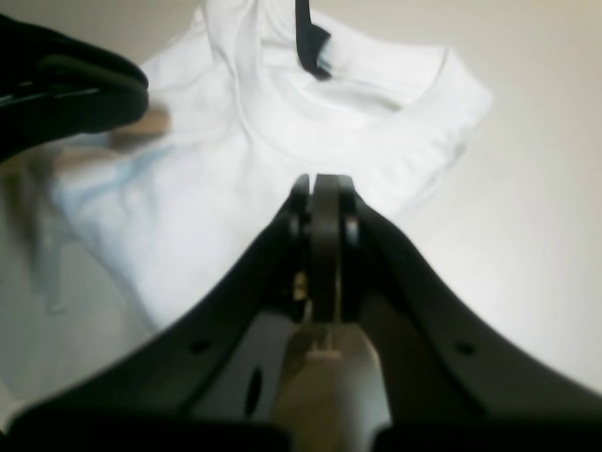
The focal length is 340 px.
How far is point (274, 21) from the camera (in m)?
0.23
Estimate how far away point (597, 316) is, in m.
0.16
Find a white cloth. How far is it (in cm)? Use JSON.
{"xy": [167, 204], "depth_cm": 22.2}
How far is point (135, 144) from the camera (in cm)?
23.4
